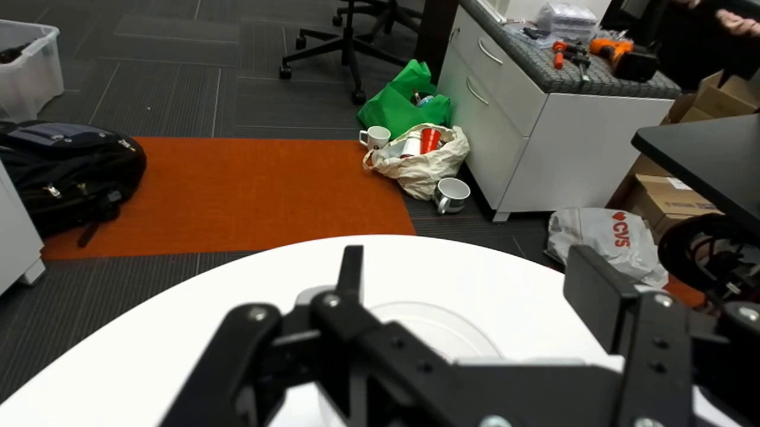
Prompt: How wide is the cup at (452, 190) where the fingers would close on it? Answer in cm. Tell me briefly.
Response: About 11 centimetres, judging by the image.

